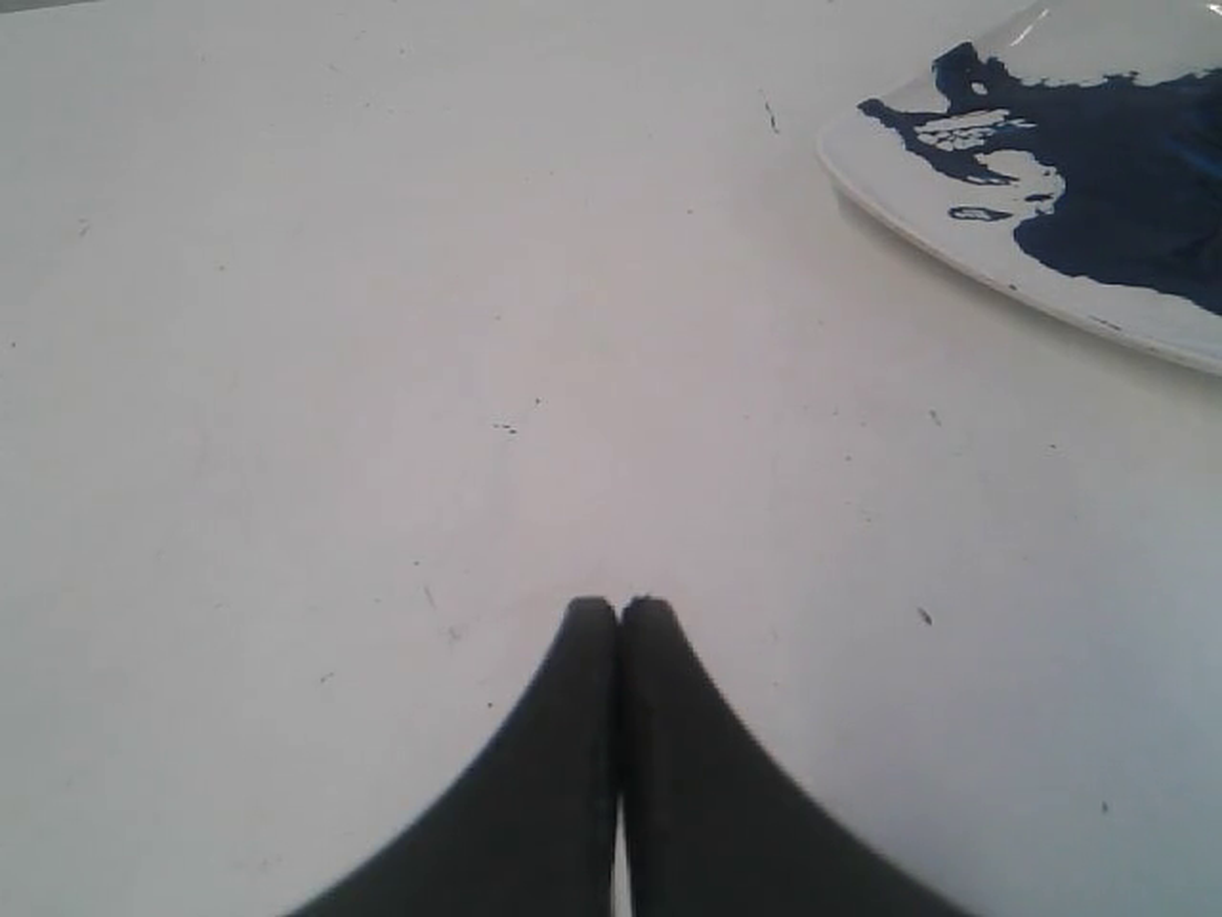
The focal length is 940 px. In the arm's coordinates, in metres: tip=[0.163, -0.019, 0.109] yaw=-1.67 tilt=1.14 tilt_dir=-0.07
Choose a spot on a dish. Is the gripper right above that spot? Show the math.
Dish: pixel (1146, 333)
Spot straight below the gripper: below the picture
Gap right in the picture ≈ 0.161 m
Gap up in the picture ≈ 0.167 m
Picture right, in the arm's axes = (cos(yaw), sin(yaw)) = (cos(-1.67), sin(-1.67)) = (-0.099, -0.995)
Picture up, in the arm's axes = (-sin(yaw), cos(yaw)) = (0.995, -0.099)
Move = gap right × picture right + gap up × picture up = 0.161 × (-0.099, -0.995) + 0.167 × (0.995, -0.099) = (0.150, -0.177) m
Target = tip + move = (0.163, -0.019) + (0.150, -0.177) = (0.313, -0.196) m
Length of the move = √(0.150² + (-0.177)²) = 0.232 m
Lined up (within 0.02 m)? 0.232 ≥ 0.02, so no
